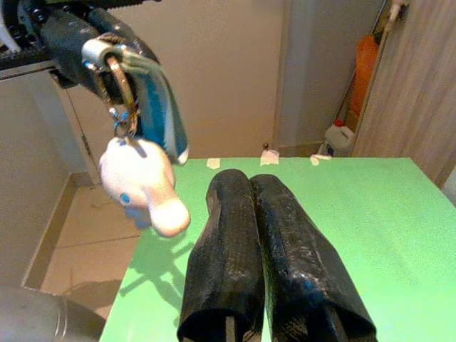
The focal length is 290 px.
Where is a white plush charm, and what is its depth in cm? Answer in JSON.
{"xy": [143, 187], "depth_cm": 11.6}
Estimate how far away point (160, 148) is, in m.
0.123
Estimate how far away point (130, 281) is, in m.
0.436
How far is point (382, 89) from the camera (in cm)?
96.6
